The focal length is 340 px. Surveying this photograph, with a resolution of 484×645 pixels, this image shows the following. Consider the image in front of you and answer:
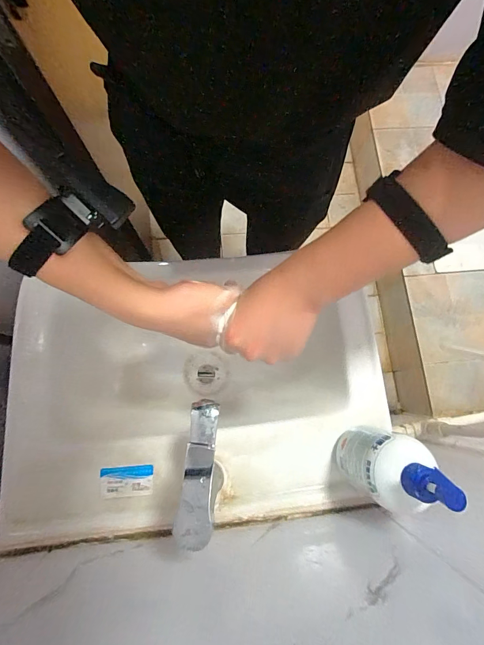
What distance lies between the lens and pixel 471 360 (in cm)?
109.0

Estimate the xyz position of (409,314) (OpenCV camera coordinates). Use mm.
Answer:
(559, -27, 1125)

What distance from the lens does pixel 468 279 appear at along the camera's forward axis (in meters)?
1.145

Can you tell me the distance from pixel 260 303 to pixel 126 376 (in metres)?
0.312

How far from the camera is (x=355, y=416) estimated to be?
461 millimetres

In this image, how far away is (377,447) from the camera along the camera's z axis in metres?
0.360

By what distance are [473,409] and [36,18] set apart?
137.3 cm

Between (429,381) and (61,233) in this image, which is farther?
(429,381)

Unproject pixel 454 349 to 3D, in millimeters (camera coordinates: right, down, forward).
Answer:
(687, 86, 1098)

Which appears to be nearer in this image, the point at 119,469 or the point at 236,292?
the point at 236,292

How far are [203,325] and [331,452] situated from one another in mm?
256

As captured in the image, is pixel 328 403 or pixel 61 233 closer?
pixel 61 233

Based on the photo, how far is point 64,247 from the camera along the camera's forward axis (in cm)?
26.6

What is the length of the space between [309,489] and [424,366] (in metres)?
0.821

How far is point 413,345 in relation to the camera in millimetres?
1114

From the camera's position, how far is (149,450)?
449mm

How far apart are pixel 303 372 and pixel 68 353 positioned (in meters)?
0.348

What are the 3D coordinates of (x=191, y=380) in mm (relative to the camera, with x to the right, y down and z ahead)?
(-86, 98, 582)

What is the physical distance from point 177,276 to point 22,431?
0.918 ft

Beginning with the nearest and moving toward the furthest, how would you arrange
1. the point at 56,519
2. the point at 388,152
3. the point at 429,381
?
the point at 56,519, the point at 429,381, the point at 388,152

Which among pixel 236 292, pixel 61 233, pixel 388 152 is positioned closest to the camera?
pixel 61 233

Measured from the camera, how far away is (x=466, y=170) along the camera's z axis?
0.738 ft

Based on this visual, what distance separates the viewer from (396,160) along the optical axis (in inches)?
48.71
